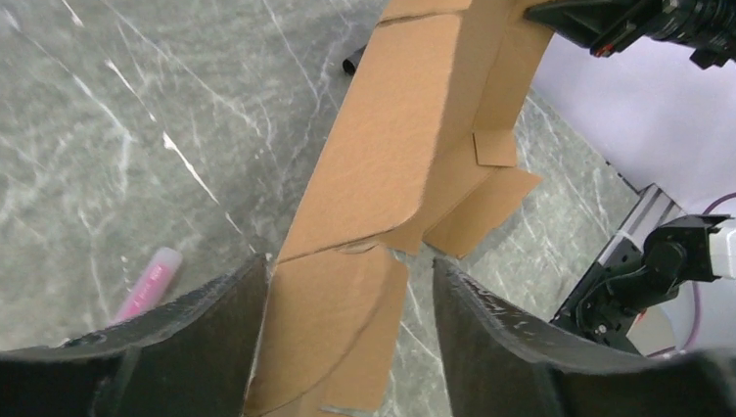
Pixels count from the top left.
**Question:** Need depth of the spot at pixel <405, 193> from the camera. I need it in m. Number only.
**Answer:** 0.165

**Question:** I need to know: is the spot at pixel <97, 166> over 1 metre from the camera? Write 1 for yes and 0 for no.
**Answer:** 0

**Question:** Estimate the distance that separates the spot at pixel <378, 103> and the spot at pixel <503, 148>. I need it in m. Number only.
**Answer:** 0.407

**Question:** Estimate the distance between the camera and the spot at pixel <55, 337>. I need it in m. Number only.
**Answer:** 0.325

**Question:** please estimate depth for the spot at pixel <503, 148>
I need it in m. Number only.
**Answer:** 0.574

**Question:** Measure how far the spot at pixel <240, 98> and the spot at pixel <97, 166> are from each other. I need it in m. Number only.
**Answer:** 0.177

